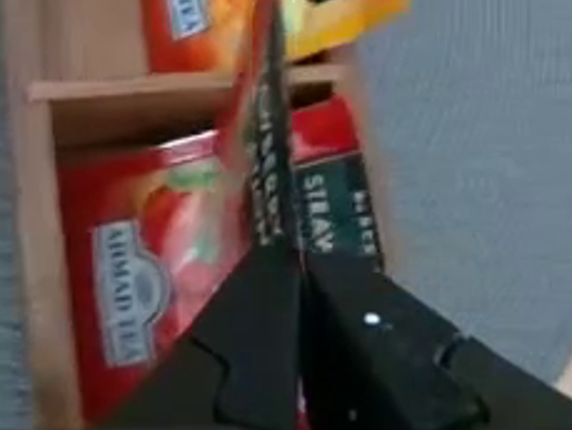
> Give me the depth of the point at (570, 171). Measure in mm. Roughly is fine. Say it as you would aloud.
two hundred fifty-seven millimetres
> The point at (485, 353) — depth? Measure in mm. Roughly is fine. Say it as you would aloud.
seventy-seven millimetres
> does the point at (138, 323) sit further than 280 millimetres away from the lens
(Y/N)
N
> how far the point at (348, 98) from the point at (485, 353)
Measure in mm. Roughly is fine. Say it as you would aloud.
one hundred five millimetres
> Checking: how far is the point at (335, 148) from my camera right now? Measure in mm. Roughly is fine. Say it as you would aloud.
one hundred seventy-one millimetres
